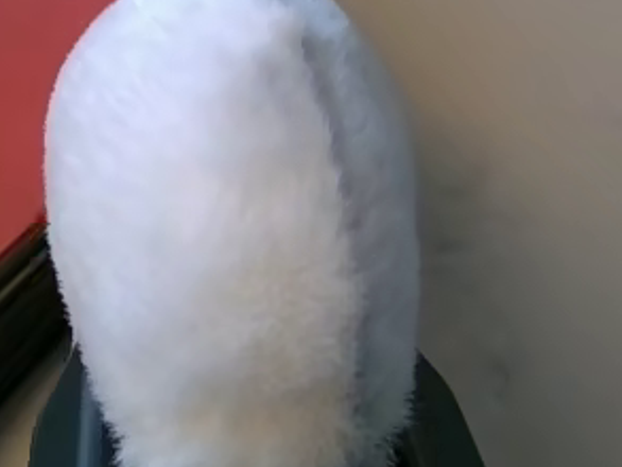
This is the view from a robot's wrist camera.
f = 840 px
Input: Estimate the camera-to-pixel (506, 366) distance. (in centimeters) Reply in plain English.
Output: Pixel (506, 366) sits about 15.9cm away.
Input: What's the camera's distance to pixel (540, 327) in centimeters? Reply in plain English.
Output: It's about 16.1cm away.
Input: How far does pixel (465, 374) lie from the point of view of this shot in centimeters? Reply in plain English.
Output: The depth is 15.9cm.
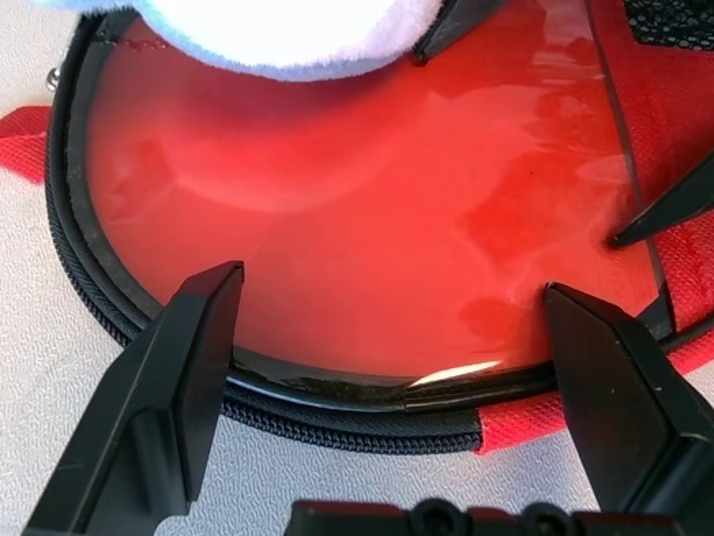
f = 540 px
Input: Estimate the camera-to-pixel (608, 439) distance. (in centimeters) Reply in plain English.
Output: Pixel (608, 439) sits about 9.5cm away.
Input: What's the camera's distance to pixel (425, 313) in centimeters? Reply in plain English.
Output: It's about 14.0cm away.
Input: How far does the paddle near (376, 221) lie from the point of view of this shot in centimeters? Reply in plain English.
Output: The depth is 14.8cm.
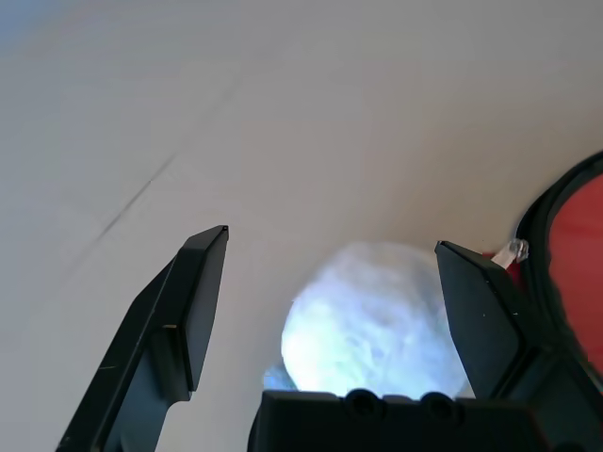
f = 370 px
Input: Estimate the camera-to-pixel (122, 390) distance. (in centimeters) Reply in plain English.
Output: Pixel (122, 390) sits about 6.4cm away.
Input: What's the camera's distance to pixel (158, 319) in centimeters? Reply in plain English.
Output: It's about 7.8cm away.
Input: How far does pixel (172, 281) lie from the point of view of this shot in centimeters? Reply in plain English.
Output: The depth is 8.9cm.
